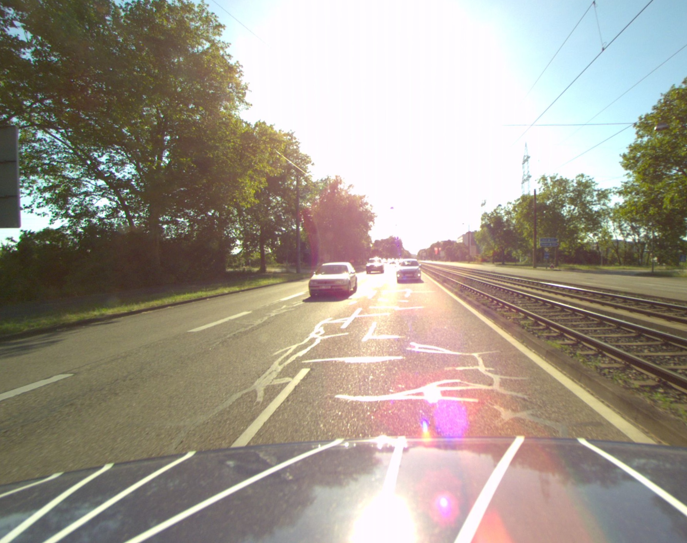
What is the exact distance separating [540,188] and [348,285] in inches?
1874

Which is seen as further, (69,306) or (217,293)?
(217,293)

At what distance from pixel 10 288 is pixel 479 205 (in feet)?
132

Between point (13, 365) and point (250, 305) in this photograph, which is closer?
point (13, 365)

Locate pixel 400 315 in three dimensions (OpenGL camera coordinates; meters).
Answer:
(1.74, -1.29, -10.13)

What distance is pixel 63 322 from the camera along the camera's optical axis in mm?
11164

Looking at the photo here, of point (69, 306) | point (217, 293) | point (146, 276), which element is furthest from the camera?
point (146, 276)

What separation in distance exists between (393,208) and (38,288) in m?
33.5

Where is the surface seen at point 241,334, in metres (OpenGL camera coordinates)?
(-2.26, -1.46, -8.80)

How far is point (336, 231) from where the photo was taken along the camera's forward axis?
62.6m

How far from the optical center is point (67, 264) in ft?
83.1

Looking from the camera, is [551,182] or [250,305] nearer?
[250,305]

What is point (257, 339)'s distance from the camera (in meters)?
8.10

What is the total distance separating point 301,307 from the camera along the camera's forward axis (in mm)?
12874

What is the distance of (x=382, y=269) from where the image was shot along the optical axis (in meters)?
37.5

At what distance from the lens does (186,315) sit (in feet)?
40.7

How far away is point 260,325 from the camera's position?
984cm

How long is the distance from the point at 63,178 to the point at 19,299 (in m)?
11.4

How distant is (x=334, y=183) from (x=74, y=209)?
41.3 metres

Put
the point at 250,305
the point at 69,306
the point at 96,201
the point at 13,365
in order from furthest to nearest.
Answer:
the point at 96,201 → the point at 69,306 → the point at 250,305 → the point at 13,365

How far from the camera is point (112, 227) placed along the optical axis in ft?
90.9

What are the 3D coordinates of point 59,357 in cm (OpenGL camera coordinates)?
(-522, -160, -770)

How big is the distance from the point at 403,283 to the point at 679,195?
2325 centimetres
